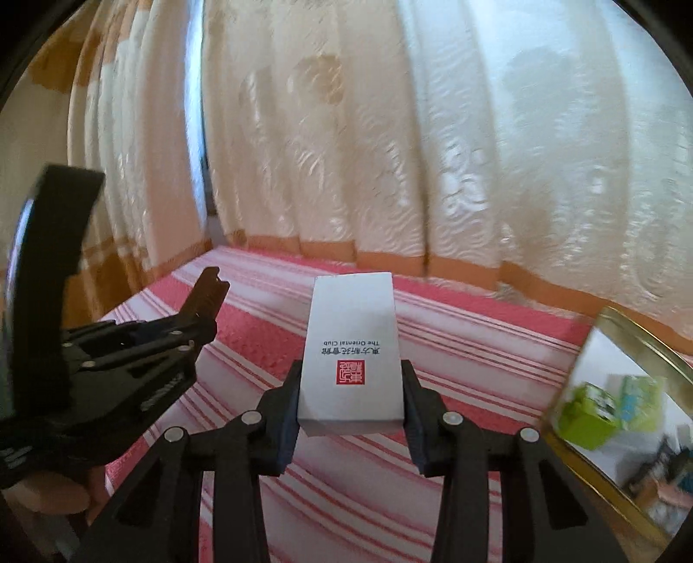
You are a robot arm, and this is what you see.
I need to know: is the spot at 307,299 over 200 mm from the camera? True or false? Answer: true
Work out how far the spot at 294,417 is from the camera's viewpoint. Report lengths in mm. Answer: 89
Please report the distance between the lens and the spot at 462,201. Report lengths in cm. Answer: 24.0
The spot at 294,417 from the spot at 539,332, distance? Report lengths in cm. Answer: 26.4
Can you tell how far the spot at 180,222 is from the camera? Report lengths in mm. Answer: 392
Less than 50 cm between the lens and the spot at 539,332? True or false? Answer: true
